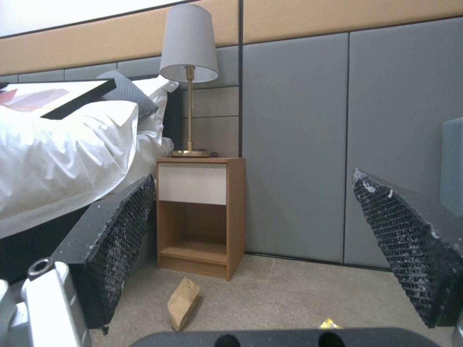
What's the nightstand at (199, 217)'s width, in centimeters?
I'd say 45.4 cm.
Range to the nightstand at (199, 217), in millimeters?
About 1411 mm.
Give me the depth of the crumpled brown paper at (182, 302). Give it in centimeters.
Estimated at 80.1 cm.
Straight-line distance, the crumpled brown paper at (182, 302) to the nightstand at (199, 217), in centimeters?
Just about 62.4 cm.
